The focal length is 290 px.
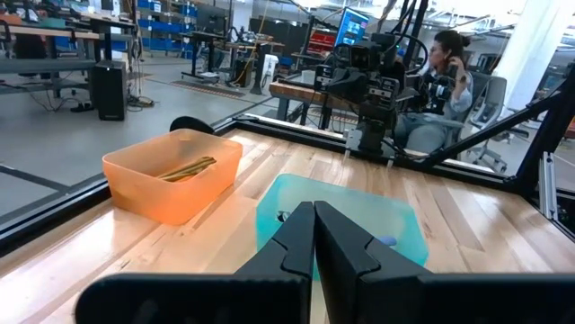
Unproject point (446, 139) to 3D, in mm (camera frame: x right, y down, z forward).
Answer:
(975, -159, 1792)

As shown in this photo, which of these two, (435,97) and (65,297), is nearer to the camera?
(65,297)

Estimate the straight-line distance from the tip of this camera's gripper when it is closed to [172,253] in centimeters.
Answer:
27.0

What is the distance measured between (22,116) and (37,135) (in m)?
0.59

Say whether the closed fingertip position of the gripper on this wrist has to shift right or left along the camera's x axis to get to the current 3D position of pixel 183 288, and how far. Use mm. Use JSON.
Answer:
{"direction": "left", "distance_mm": 23}

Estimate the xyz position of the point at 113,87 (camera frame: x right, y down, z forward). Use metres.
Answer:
(-1.942, -0.850, 3.191)

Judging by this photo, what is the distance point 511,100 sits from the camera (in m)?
3.65

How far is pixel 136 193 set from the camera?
35.1 centimetres

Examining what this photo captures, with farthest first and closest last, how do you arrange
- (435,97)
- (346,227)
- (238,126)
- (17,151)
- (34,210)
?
(17,151) > (435,97) > (238,126) > (34,210) > (346,227)

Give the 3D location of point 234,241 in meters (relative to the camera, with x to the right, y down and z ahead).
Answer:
(-0.068, 0.095, 0.361)

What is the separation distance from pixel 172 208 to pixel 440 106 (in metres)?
1.76

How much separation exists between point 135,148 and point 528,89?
458.5 centimetres

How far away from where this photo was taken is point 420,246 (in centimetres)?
30.2

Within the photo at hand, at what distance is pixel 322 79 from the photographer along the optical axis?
0.61 meters

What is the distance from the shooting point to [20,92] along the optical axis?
136.25 inches

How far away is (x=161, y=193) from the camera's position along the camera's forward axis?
13.49 inches

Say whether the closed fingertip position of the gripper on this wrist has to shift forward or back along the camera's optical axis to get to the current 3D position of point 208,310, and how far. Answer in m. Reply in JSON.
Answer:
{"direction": "back", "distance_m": 0.074}

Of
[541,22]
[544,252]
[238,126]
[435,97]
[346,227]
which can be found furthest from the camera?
[541,22]

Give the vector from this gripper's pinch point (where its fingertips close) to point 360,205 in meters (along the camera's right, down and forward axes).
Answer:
(0.087, 0.037, 0.289)

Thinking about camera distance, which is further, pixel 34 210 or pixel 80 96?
pixel 80 96

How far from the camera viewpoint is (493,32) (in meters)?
3.67

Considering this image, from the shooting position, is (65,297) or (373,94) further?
(373,94)

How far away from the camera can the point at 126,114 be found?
134.40 inches

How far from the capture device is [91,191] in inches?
15.02

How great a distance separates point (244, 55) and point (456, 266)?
5342 millimetres

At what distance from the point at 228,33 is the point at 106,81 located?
7.647 ft

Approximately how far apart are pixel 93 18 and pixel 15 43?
0.89 meters
